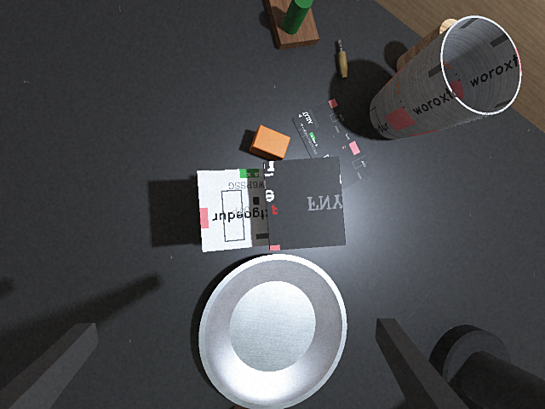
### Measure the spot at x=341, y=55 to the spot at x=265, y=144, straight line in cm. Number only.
12.8

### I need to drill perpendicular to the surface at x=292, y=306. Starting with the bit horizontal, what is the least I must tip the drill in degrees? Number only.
90

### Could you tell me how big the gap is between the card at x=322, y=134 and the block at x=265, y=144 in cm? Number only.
1.9

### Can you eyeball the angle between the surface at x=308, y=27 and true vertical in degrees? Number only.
90

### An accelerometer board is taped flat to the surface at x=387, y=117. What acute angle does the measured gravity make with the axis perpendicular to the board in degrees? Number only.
83

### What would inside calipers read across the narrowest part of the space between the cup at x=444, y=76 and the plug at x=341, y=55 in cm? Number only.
3.5

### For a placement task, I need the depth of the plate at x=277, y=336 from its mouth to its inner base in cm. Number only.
1.2

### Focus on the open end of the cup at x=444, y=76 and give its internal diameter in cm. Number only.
7.0

